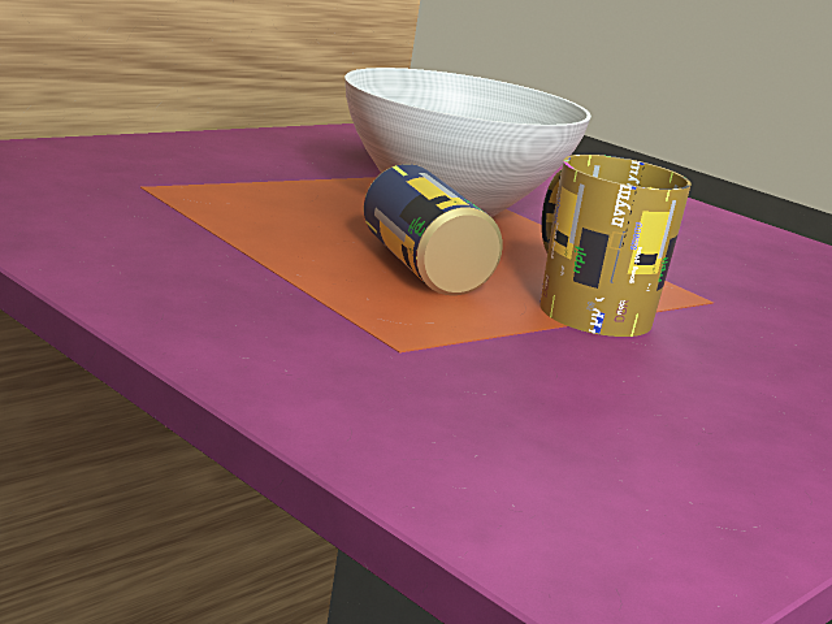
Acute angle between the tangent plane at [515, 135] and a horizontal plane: 80 deg
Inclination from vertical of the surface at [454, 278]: 0 deg
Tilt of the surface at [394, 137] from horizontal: 65 deg
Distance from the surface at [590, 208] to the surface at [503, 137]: 18 centimeters
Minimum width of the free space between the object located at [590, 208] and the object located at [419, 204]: 3 centimeters
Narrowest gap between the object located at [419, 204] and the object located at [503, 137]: 3 centimeters
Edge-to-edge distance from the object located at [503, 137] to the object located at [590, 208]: 7 centimeters
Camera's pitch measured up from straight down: 70 deg
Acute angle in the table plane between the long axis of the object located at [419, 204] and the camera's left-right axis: 68 deg
